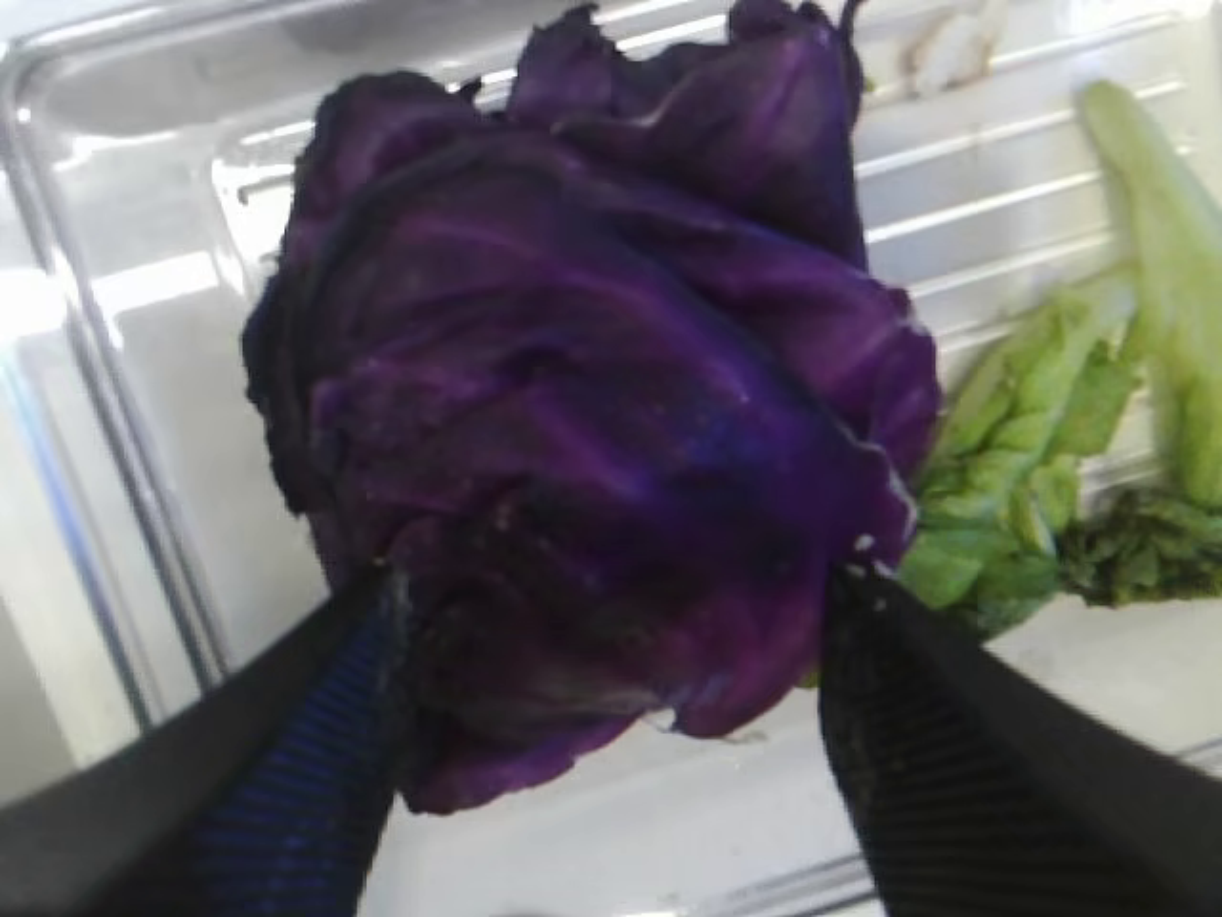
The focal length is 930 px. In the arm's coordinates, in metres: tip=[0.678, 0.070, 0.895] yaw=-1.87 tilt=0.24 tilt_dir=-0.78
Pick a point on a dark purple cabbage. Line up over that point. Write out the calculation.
Dark purple cabbage: at (590, 404)
Spot straight below the gripper: (611, 600)
Error right in the image ≈ -0.002 m
Error up in the image ≈ 0.028 m
Image right, in the arm's axes = (cos(yaw), sin(yaw)) = (cos(-1.87), sin(-1.87)) = (-0.295, -0.956)
Image up, in the arm's axes = (-sin(yaw), cos(yaw)) = (0.956, -0.295)
Move = error right × image right + error up × image up = -0.002 × (-0.295, -0.956) + 0.028 × (0.956, -0.295) = (0.027, -0.006) m
Target = tip + move = (0.678, 0.070) + (0.027, -0.006) = (0.705, 0.064) m
Length of the move = √(0.027² + (-0.006)²) = 0.028 m
Already lined up (within 0.02 m)? 0.028 ≥ 0.02, so no
